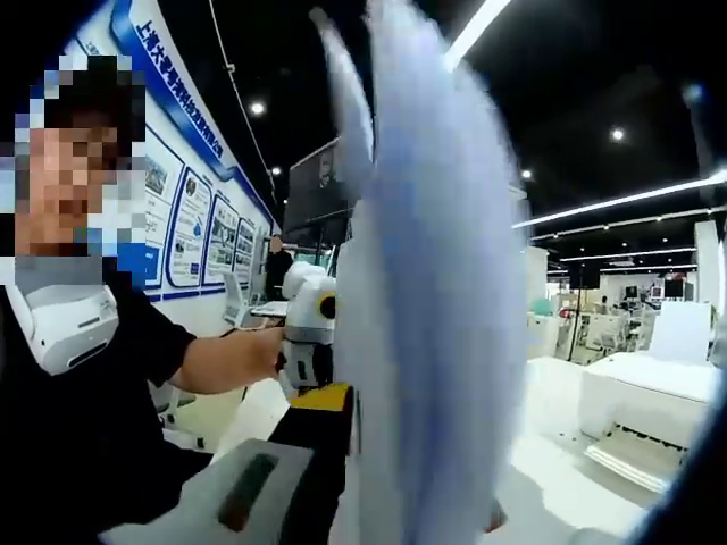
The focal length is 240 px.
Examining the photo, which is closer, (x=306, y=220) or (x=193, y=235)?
(x=306, y=220)

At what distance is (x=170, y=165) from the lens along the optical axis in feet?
4.222

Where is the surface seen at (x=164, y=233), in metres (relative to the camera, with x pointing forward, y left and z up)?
(1.408, 1.598, 0.343)

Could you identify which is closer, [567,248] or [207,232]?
[207,232]

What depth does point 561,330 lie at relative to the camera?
2.659 meters

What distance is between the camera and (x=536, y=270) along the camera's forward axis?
4.606m

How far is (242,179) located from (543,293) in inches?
259.84

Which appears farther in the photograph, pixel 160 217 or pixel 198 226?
pixel 198 226

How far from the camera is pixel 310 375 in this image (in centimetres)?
19.1

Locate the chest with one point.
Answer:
(63, 324)

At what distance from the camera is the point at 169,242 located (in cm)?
151.9

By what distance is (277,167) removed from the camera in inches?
146.25

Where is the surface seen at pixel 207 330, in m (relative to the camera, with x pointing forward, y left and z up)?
(2.374, 1.862, -0.662)

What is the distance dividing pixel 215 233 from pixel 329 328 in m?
2.923

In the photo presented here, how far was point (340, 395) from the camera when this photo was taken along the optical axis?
93mm

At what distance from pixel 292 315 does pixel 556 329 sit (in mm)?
3850

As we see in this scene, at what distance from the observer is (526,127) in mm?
1809

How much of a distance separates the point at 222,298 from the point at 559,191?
17.793ft
